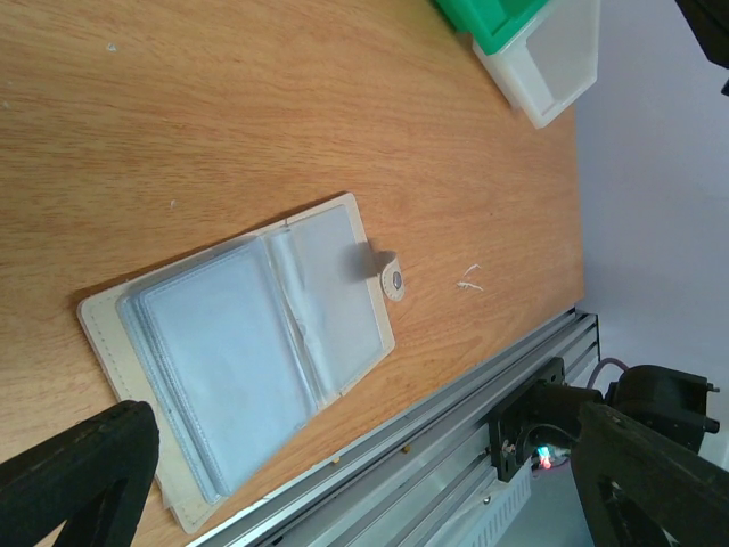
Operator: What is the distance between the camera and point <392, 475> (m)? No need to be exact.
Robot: around 0.30 m
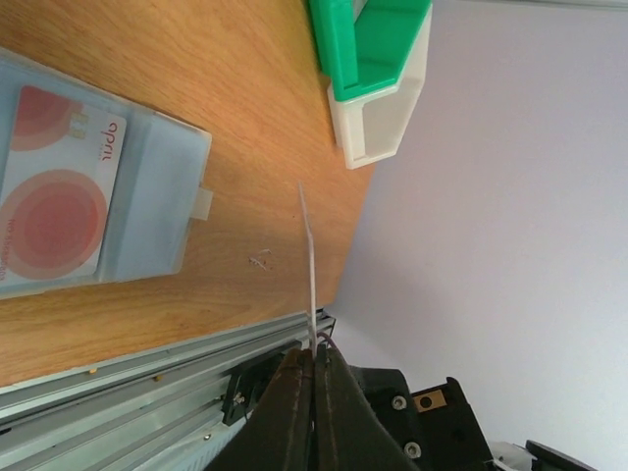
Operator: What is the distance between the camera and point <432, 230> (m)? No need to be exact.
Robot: around 0.76 m
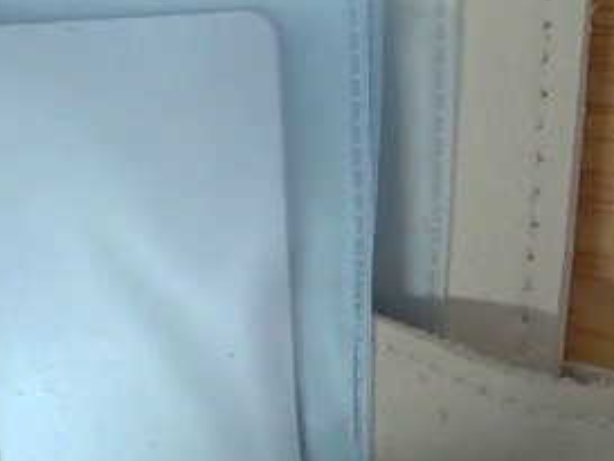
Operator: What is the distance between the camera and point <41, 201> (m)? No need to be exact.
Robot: around 0.10 m
